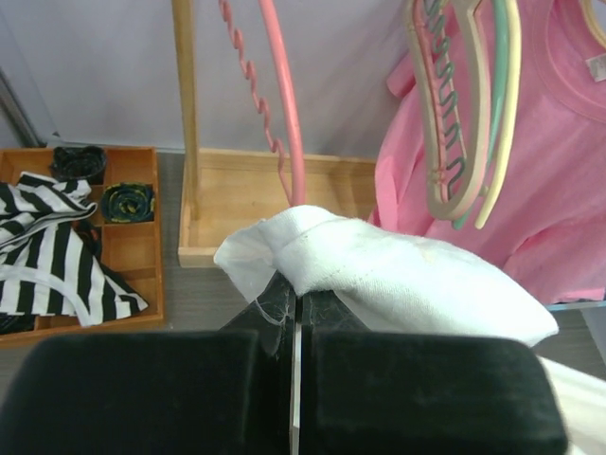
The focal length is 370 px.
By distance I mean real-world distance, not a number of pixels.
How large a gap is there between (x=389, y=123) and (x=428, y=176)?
0.460 m

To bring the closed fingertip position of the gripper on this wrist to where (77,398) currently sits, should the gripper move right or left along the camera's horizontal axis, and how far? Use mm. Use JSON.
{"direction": "left", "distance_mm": 17}

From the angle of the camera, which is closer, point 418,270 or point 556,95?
point 418,270

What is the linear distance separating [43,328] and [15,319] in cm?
3.6

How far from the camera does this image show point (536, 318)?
120 mm

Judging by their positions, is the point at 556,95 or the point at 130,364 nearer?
the point at 130,364

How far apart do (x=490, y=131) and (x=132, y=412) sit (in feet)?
1.217

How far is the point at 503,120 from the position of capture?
337mm

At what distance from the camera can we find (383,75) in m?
0.700

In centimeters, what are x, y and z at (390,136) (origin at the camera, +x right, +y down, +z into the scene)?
(16.3, -17.2, 69.2)

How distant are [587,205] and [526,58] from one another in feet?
0.718

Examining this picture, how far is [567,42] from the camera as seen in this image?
1.542 ft

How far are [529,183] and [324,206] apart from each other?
382mm

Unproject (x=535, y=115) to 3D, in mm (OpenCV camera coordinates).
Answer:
(324, -159, 512)

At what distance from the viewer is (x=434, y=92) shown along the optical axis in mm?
456

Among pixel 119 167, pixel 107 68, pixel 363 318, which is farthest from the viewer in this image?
pixel 119 167

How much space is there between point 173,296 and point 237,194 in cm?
24.0

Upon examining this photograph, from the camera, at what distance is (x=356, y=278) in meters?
0.101

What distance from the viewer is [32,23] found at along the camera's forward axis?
550mm

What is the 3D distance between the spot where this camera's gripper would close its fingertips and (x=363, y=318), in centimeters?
4.8

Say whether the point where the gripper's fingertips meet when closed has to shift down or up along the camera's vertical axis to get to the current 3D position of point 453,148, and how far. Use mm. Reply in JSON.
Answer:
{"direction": "up", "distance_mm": 107}

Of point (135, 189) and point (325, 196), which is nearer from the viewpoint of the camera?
point (135, 189)

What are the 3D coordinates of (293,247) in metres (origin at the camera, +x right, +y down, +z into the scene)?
(-0.003, 0.005, 0.103)

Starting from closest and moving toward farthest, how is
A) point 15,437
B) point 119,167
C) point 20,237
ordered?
point 15,437
point 20,237
point 119,167

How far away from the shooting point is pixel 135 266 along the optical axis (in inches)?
25.39

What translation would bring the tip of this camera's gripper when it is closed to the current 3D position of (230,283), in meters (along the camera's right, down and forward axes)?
(-0.129, 0.082, 0.523)

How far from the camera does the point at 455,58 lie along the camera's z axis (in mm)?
572
